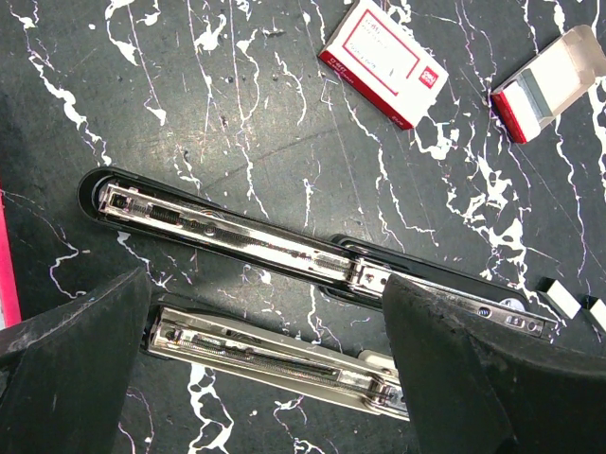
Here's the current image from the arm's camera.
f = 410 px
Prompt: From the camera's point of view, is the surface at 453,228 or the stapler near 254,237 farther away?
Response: surface at 453,228

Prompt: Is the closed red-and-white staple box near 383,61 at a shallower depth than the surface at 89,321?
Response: No.

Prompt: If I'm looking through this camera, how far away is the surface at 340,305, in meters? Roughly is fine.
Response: 0.25

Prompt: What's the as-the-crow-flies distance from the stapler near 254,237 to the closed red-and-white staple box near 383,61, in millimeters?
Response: 123

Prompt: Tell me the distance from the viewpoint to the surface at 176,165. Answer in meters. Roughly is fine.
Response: 0.21

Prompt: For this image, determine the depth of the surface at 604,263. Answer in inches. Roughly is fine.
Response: 13

